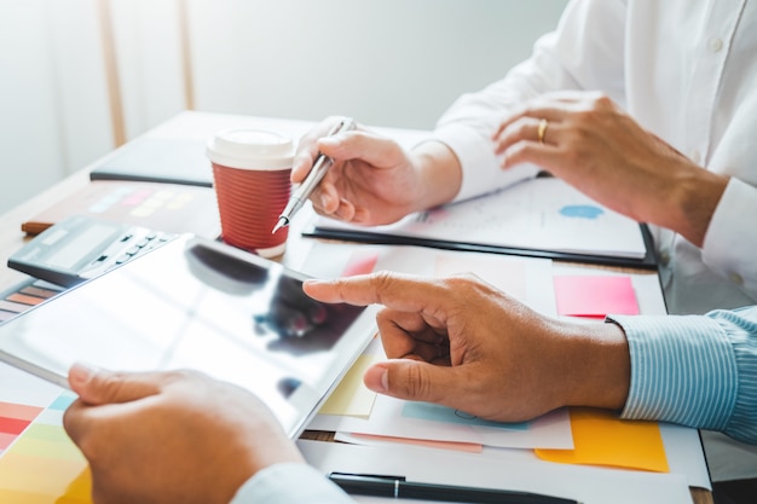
> how long is the orange sticky note at 611,442
(1) 8.3 centimetres
(2) 4.2 centimetres
(3) 2.9 centimetres
(4) 5.9 centimetres
1
> What size is the red paper coffee cup along its longest edge?
(1) 10.2 centimetres
(2) 2.4 centimetres
(3) 20.9 centimetres
(4) 4.9 centimetres
1
> How wide do my fingers need to spread to hold the silver pen at 311,179?
(1) 1.2 centimetres
(2) 2.2 centimetres
1
